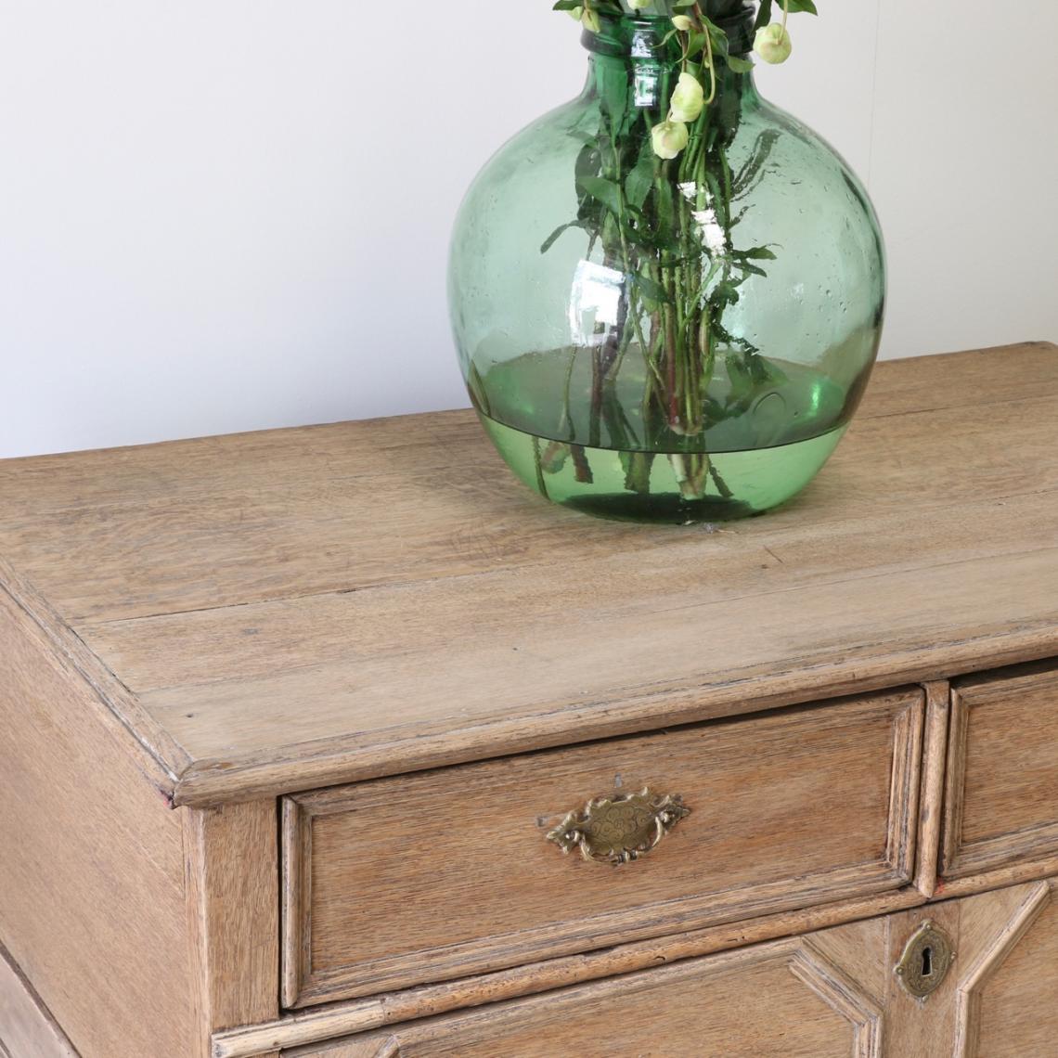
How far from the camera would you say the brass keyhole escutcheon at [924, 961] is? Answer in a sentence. The camera is separated from the brass keyhole escutcheon at [924, 961] by 158.2 centimeters.
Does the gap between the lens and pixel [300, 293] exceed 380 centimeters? no
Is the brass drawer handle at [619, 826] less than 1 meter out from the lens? no
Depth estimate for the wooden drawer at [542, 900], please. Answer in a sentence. Looking through the camera, the wooden drawer at [542, 900] is about 145.6 centimeters away.
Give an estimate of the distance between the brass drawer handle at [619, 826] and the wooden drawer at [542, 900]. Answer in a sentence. A string stretched from the brass drawer handle at [619, 826] to the wooden drawer at [542, 900] would measure 6.3 centimeters.
